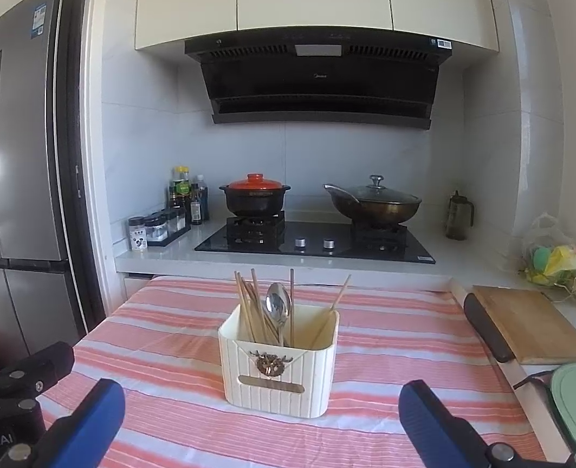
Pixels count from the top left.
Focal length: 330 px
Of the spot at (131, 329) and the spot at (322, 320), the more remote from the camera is the spot at (131, 329).
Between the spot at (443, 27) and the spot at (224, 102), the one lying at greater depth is the spot at (224, 102).
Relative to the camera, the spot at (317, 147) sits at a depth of 1358 mm.
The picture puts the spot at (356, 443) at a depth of 373 mm.
